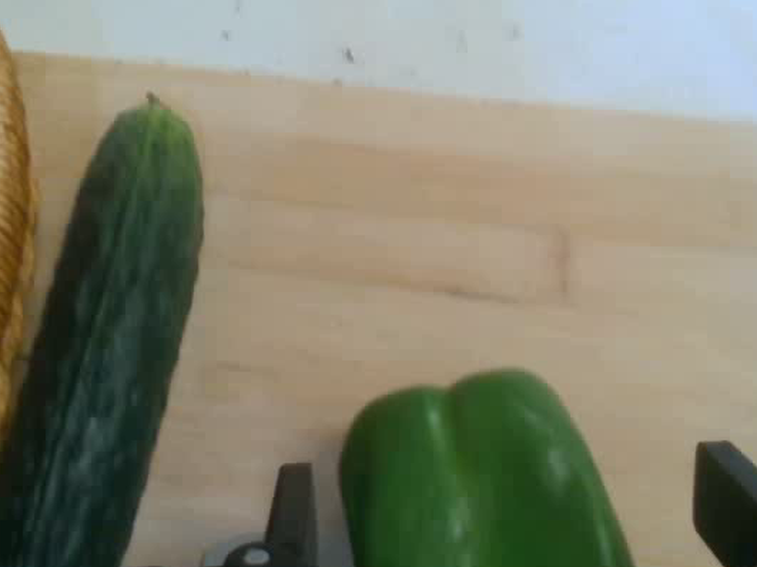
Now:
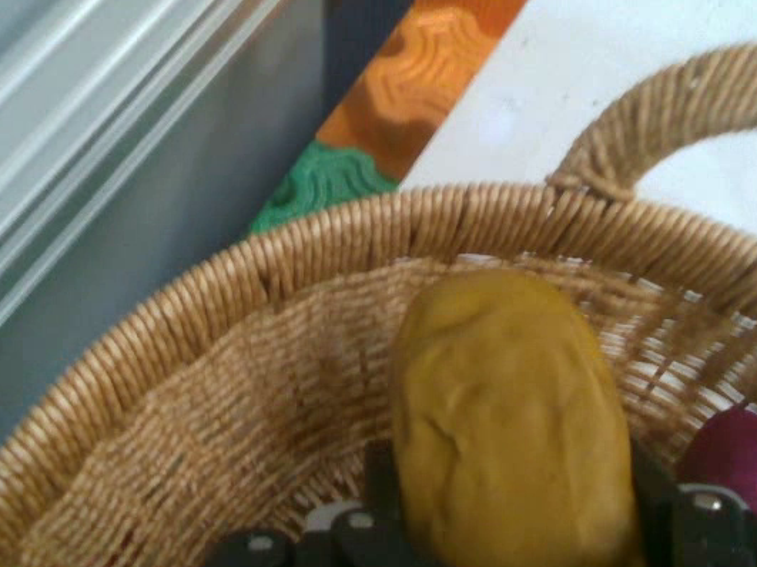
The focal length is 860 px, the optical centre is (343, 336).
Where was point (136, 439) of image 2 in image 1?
out of view
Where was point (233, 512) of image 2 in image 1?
out of view
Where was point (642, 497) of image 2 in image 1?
on the gripper
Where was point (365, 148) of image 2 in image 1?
out of view
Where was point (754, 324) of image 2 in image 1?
out of view
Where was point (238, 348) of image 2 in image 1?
out of view
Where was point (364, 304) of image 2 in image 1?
out of view
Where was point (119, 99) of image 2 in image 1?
out of view
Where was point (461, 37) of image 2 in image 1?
out of view
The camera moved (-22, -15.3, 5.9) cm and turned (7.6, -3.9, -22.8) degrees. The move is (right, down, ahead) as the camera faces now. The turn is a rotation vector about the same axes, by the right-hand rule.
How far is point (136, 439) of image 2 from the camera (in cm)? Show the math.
Match in image 1: out of view, so can't triangulate
Depth ≈ 22.1 cm
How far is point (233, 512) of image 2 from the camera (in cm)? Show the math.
Match in image 1: out of view, so can't triangulate
Depth ≈ 24.8 cm
